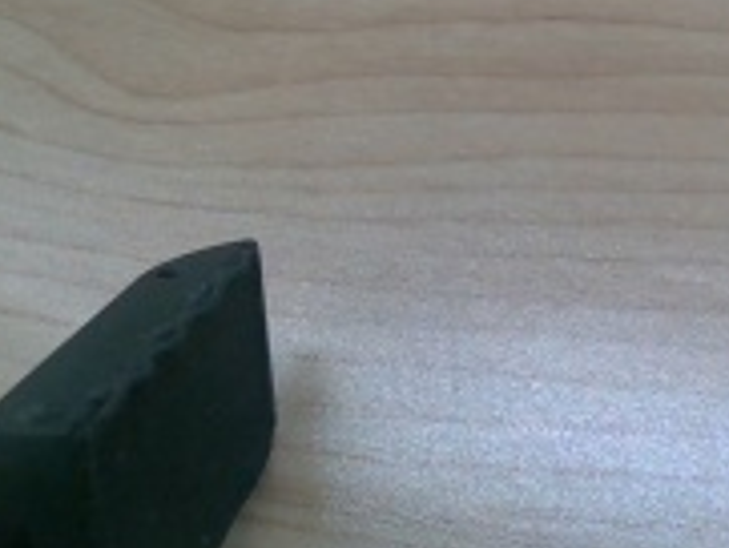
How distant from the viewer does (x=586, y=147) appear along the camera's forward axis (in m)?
0.120

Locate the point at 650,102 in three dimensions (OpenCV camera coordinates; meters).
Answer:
(0.041, -0.025, 0.121)

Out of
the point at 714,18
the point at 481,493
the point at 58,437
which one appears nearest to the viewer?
the point at 58,437

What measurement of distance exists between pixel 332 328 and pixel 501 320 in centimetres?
2.1

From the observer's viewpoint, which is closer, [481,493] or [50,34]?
[481,493]

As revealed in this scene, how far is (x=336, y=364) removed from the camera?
11.2 centimetres

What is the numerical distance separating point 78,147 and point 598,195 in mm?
74

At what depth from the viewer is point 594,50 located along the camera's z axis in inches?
4.99

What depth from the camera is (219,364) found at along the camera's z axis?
0.279 ft

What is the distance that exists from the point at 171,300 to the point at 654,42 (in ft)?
0.270

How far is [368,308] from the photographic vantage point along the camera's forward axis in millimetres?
115

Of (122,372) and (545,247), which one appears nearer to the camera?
(122,372)

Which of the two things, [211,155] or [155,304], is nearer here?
[155,304]

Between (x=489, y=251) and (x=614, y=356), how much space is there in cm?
2.2

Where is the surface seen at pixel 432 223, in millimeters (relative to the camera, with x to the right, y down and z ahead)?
(10, -7, 118)

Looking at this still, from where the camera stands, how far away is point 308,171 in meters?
0.125

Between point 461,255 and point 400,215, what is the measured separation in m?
0.010

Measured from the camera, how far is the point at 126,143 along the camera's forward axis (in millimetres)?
132

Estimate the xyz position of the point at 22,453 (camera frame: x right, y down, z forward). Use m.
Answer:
(-0.023, 0.013, 0.068)

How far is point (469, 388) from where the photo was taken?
0.107 metres

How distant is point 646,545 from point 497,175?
0.053 meters

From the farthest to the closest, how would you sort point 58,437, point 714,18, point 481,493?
point 714,18
point 481,493
point 58,437

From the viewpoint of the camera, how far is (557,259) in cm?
11.3
